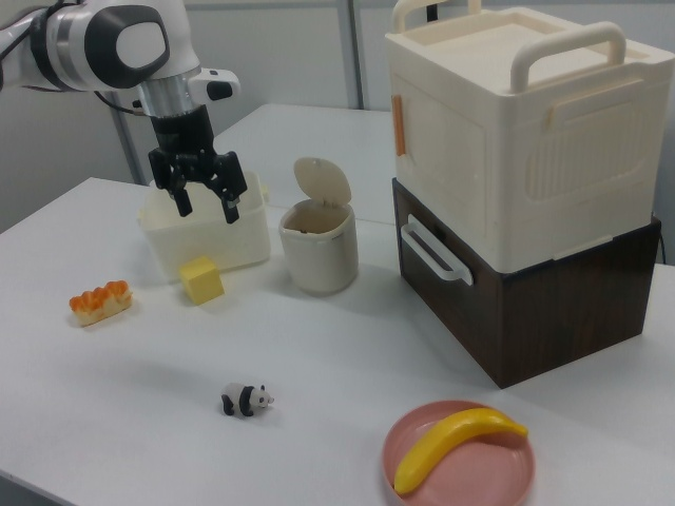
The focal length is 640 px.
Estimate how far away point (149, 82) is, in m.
0.79
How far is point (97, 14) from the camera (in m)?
0.69
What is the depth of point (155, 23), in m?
0.73
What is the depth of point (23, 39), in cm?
72.6
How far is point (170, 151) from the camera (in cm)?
84.6
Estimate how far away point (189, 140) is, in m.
0.84
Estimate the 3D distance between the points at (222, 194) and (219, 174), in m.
0.03
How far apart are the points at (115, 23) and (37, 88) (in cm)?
15.5
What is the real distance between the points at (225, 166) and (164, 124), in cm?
9.3
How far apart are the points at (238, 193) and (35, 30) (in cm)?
30.7
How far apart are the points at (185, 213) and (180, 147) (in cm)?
13.9
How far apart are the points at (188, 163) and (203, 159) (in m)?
0.03
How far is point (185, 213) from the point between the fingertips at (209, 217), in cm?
4.3
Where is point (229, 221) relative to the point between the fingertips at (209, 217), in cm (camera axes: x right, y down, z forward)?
3.5, 0.8, -3.3
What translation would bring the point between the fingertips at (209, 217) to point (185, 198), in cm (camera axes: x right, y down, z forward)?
-3.8, -2.9, 1.1
